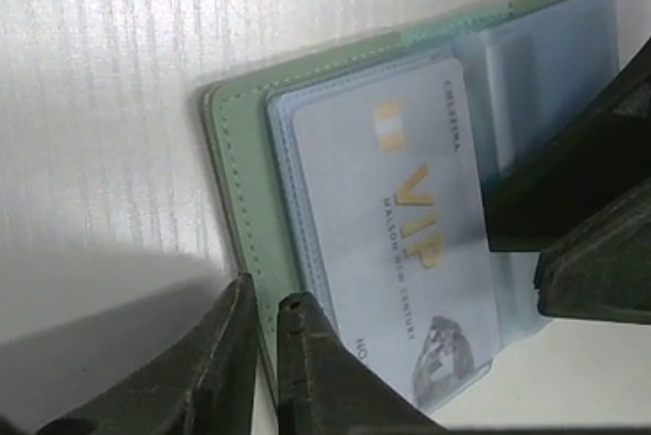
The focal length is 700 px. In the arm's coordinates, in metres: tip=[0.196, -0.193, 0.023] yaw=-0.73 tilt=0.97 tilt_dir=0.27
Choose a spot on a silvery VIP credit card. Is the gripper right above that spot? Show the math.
Silvery VIP credit card: at (385, 148)
Where the gripper would land: (248, 301)
Gap right in the picture ~ 0.037 m
Gap up in the picture ~ 0.033 m
Picture right, in the arm's axes = (cos(yaw), sin(yaw)) = (cos(-0.73), sin(-0.73)) = (0.745, -0.667)
Picture up, in the arm's axes = (-sin(yaw), cos(yaw)) = (0.667, 0.745)
Move = gap right * picture right + gap up * picture up = 0.037 * (0.745, -0.667) + 0.033 * (0.667, 0.745) = (0.050, 0.000) m
New position = tip + move = (0.196, -0.193) + (0.050, 0.000) = (0.246, -0.193) m
Length of the move = sqrt(0.050**2 + 0.000**2) = 0.050 m
Lined up (within 0.02 m)? 0.050 >= 0.02, so no
